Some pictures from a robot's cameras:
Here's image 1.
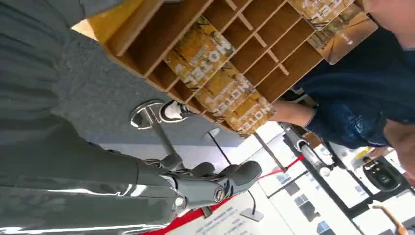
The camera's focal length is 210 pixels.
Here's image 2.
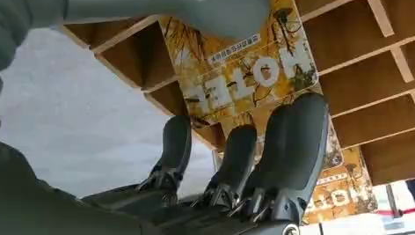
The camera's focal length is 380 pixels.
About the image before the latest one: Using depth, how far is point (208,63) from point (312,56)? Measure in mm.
128 millimeters

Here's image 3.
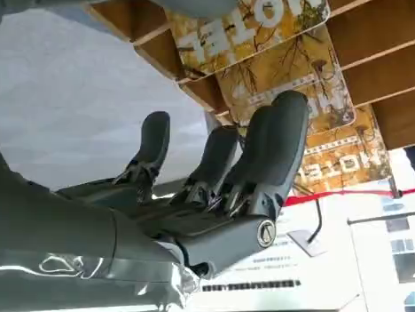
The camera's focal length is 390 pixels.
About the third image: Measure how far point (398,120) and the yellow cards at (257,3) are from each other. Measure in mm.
101 millimeters

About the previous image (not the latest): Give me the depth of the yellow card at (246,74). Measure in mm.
136 millimeters

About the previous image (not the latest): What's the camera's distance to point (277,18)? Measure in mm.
128 millimeters

